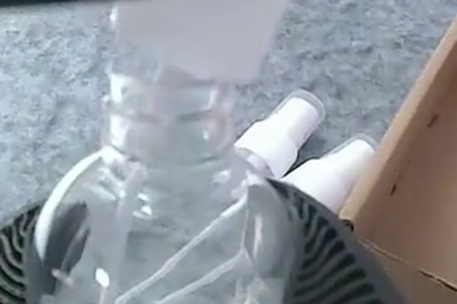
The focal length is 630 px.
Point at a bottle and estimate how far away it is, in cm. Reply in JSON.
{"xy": [164, 241], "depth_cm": 10.9}
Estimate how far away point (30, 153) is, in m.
0.268
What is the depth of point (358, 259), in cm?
10.0
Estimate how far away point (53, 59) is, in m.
0.305
